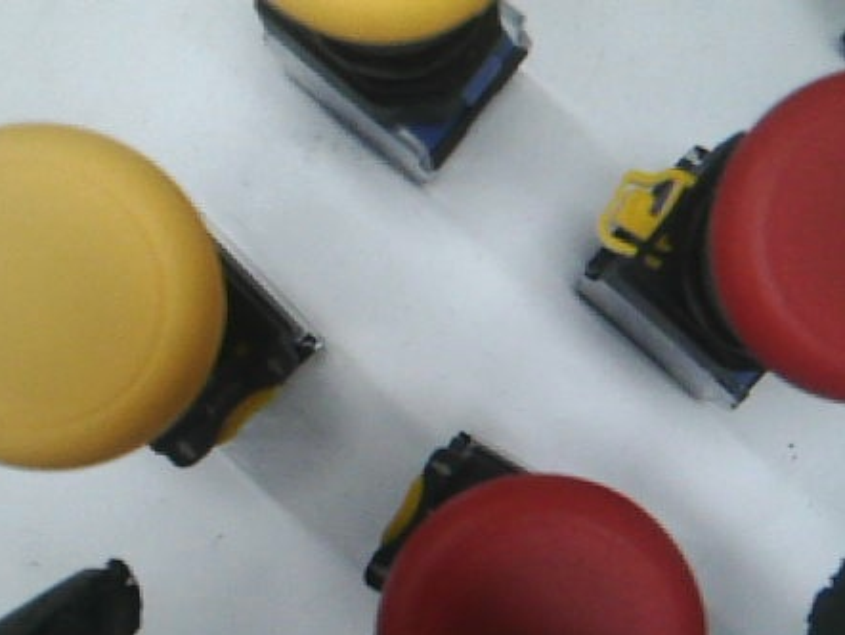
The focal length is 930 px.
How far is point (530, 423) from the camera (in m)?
0.179
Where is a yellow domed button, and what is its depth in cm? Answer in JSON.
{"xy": [50, 301], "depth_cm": 10.1}
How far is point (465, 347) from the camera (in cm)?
17.8
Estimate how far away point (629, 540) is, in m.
0.107
